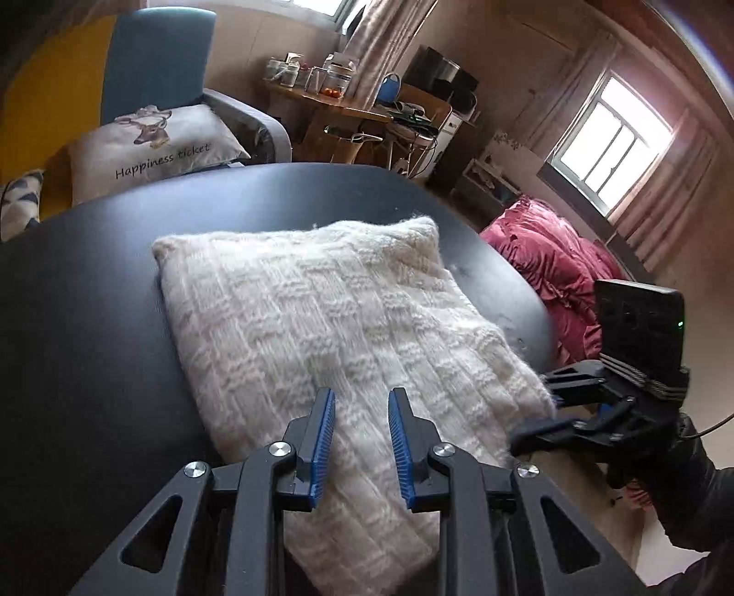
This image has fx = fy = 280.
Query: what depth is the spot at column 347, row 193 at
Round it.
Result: 17 in.
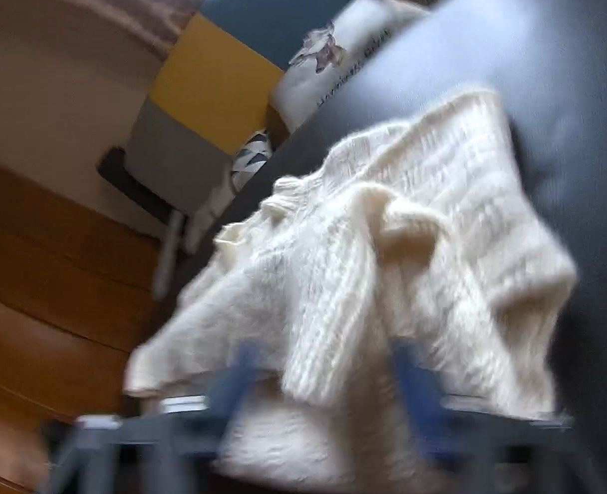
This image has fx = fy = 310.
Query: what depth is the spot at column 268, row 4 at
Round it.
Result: 29 in.
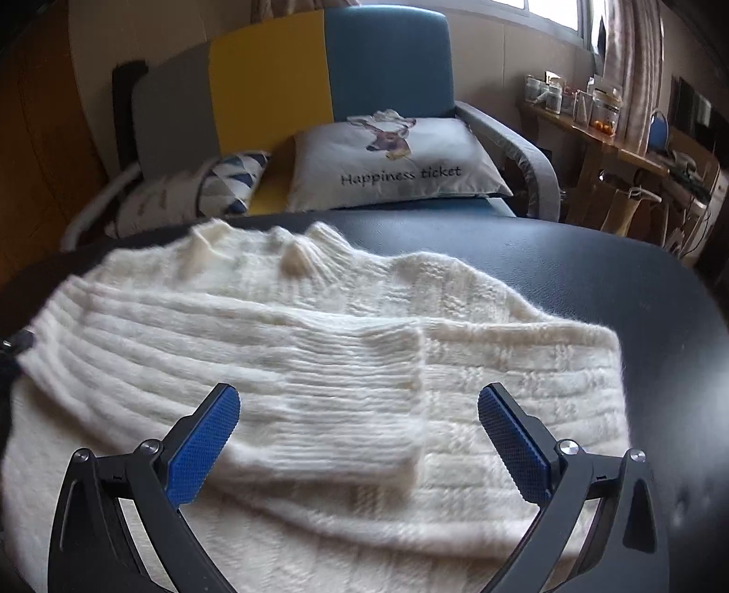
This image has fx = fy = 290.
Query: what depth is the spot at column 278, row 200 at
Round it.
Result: 26 in.
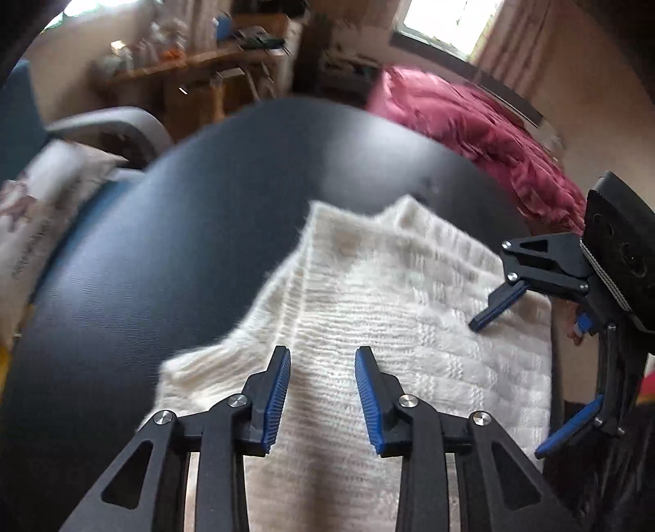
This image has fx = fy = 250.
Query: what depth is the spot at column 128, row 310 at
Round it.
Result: 6 in.
